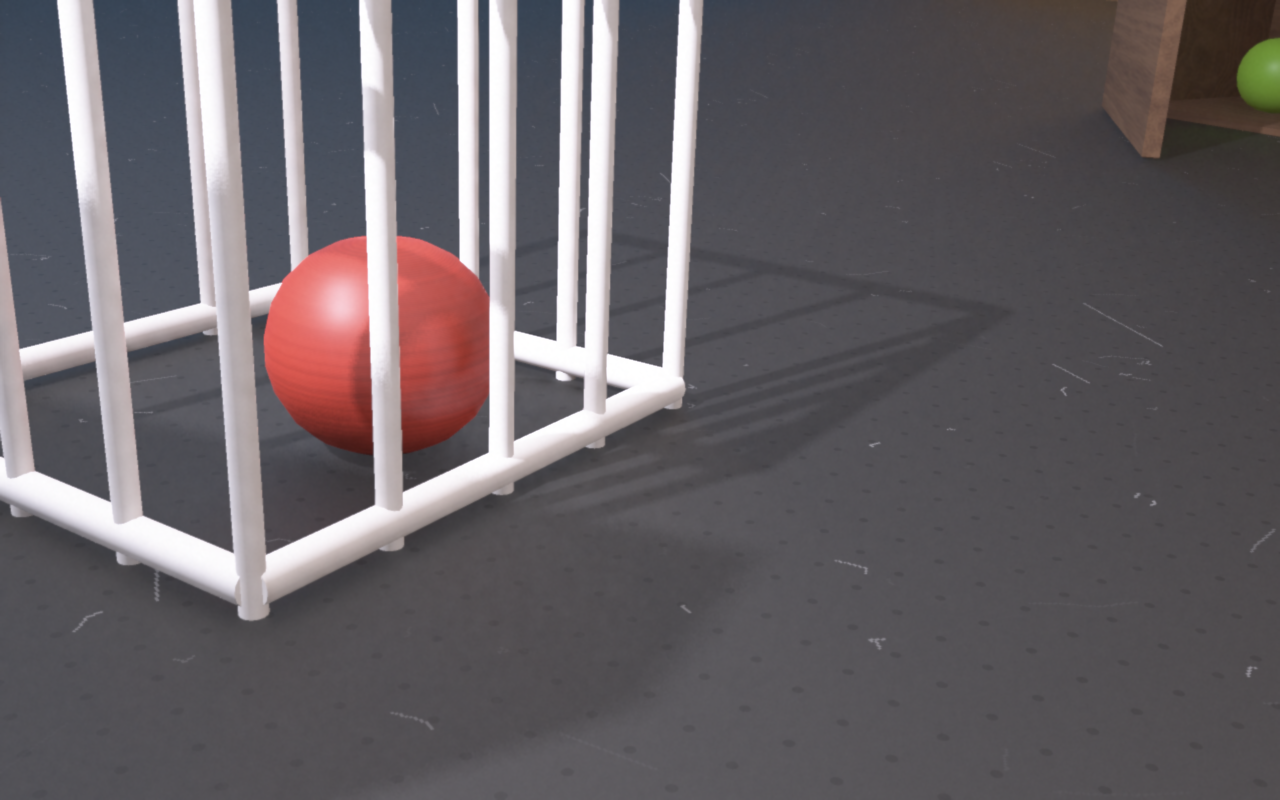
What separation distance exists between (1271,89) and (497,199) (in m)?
1.193

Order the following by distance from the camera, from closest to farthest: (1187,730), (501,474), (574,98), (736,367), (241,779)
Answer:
(241,779)
(1187,730)
(501,474)
(574,98)
(736,367)

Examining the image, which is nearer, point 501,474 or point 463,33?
point 501,474

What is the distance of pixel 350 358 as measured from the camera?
16.04 inches

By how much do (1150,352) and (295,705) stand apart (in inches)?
16.84

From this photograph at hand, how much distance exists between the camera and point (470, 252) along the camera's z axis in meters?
0.537

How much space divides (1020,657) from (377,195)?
0.667 ft

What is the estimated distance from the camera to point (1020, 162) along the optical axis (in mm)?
1061

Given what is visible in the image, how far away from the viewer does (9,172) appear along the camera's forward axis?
2.846 feet

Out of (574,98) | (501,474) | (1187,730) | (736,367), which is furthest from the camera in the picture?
(736,367)

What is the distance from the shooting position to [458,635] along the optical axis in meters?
0.339

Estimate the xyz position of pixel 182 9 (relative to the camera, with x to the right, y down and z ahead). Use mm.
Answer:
(-177, -151, 518)

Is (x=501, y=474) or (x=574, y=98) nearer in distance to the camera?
(x=501, y=474)

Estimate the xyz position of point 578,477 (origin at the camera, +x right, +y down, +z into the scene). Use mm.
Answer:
(-20, 25, 437)

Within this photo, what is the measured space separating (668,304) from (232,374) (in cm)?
20.2

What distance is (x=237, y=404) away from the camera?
0.322 m

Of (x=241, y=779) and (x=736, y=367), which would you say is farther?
(x=736, y=367)

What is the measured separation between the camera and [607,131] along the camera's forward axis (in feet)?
1.391

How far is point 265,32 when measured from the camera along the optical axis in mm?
1840

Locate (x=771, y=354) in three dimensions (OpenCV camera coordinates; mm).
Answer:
(56, -19, 568)

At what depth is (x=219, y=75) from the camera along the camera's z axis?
0.296m

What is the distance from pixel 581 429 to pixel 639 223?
37.0 cm

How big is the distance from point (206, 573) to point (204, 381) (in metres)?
0.181
